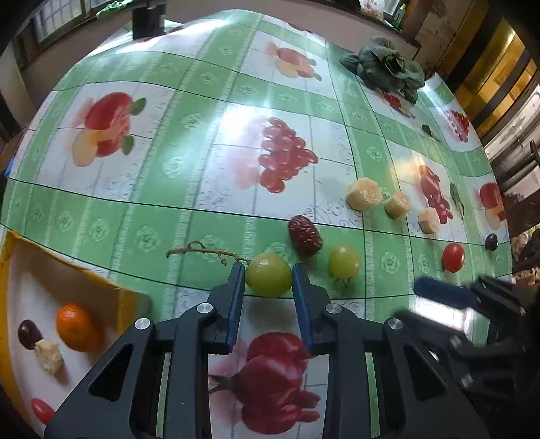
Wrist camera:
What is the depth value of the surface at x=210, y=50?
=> 20.4 cm.
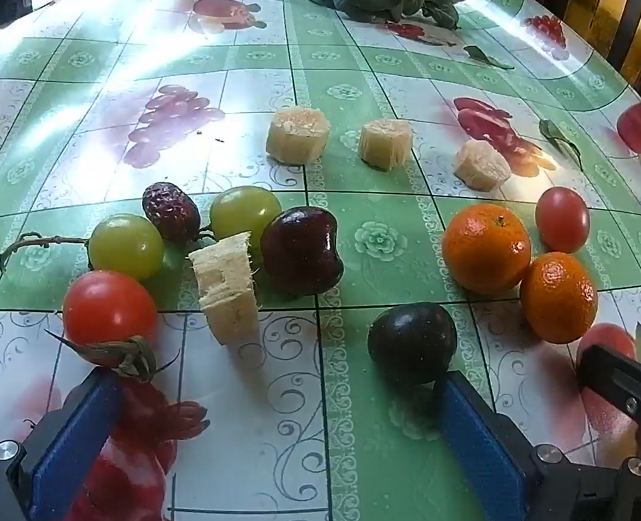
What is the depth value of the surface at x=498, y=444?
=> 7.5 cm.
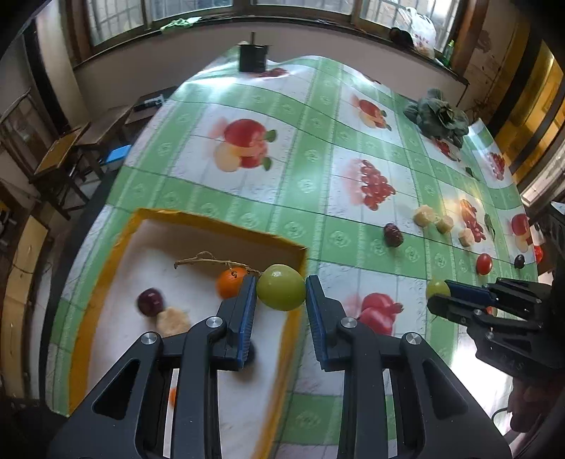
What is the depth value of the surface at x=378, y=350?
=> 6.2 cm.
